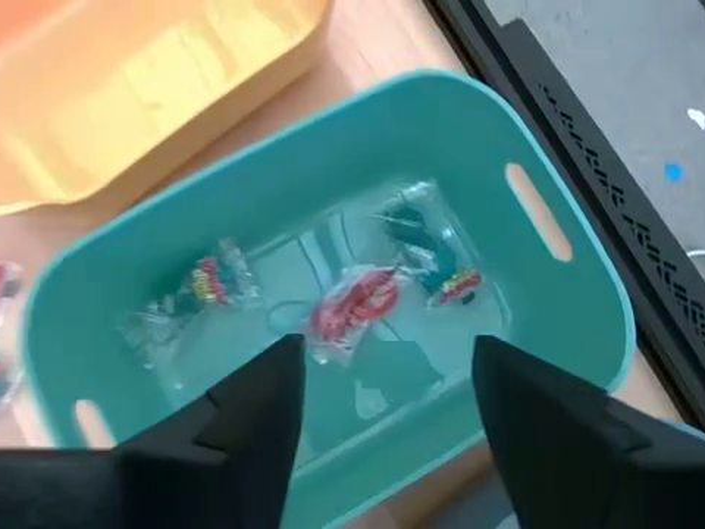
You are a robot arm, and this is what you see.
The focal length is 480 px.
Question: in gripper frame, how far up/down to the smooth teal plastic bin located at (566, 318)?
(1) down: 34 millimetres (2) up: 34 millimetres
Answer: 1

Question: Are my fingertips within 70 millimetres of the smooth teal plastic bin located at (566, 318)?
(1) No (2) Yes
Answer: 1

